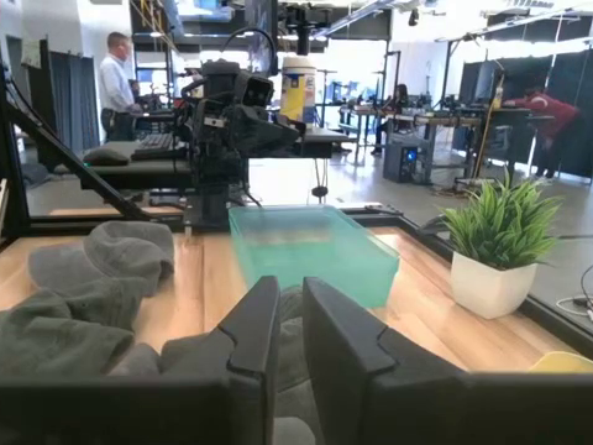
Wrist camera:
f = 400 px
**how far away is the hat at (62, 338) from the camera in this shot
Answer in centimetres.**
33.7 cm

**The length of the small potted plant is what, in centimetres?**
15.2 cm

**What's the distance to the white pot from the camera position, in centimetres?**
46.1 cm

